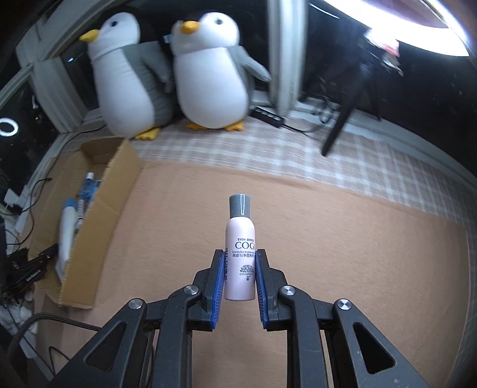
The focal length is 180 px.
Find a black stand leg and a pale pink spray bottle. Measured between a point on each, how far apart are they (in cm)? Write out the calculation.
Black stand leg: at (340, 125), depth ≈ 22.1 cm
Pale pink spray bottle: at (240, 236), depth ≈ 11.6 cm
Offset across the image ≈ 20.1 cm
Depth offset = 22.1 - 11.6 = 10.5 cm
Total distance = sqrt(offset across the image^2 + depth offset^2) = sqrt(20.1^2 + 10.5^2) = 22.7 cm
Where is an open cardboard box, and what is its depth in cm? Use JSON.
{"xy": [98, 209], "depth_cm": 18.7}
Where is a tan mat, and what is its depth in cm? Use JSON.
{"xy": [343, 254], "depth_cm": 19.0}
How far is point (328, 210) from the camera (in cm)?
21.8
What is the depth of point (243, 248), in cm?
11.3
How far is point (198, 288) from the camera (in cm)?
8.0
